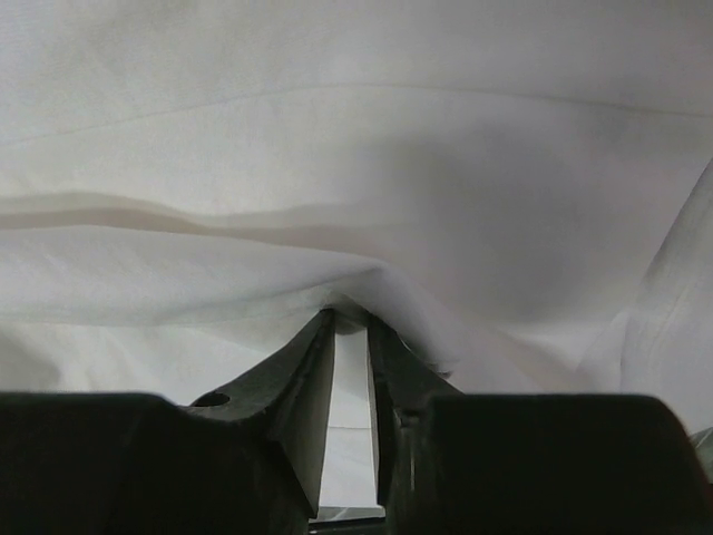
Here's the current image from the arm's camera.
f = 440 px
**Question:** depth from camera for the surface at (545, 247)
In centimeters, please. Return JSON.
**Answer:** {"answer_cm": 13.5}

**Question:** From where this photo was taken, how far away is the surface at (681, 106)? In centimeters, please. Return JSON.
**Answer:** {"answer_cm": 11.5}

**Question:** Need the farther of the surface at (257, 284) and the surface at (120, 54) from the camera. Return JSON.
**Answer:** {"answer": "surface at (257, 284)"}

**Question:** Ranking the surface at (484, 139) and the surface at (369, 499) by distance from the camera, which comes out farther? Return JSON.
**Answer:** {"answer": "surface at (369, 499)"}

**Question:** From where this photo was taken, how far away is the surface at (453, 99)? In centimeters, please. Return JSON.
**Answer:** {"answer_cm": 11.0}

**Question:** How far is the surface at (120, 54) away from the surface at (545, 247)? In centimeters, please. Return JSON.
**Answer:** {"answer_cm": 12.6}

